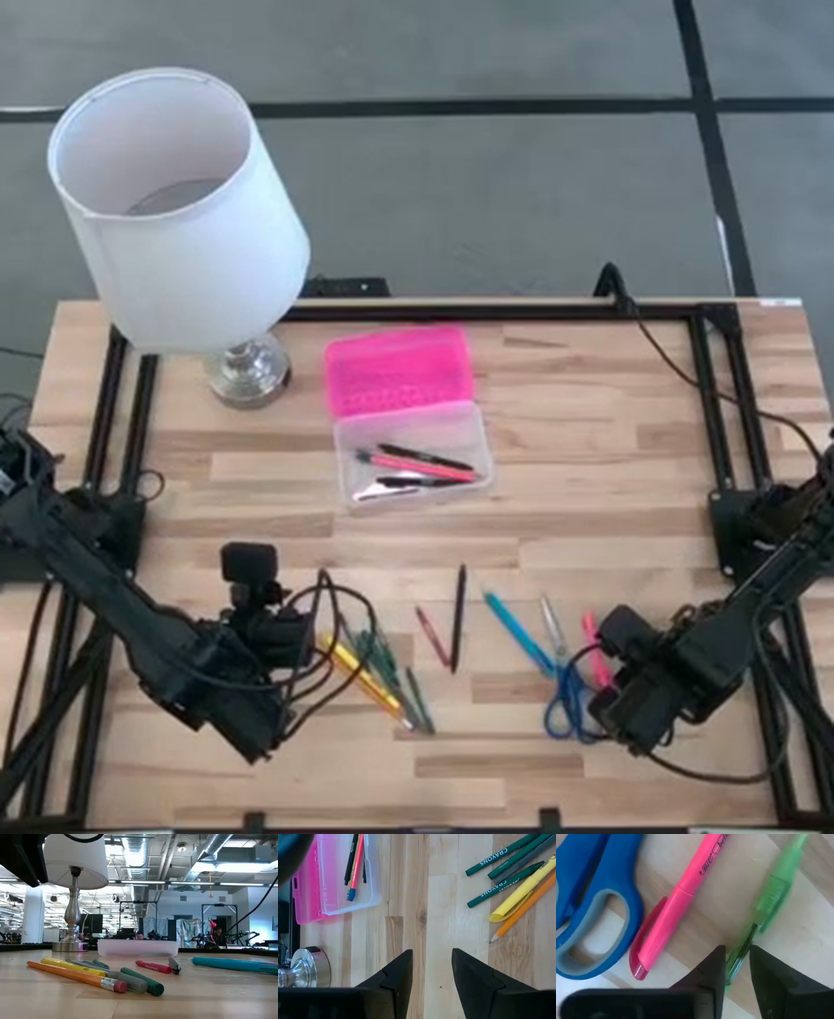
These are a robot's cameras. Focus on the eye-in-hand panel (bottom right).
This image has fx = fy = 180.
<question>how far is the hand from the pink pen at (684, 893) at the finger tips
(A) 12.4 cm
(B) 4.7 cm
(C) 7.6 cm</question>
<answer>(B) 4.7 cm</answer>
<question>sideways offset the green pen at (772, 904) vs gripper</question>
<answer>1.8 cm to the right</answer>
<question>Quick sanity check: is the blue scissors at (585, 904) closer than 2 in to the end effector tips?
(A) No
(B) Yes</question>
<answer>(A) No</answer>
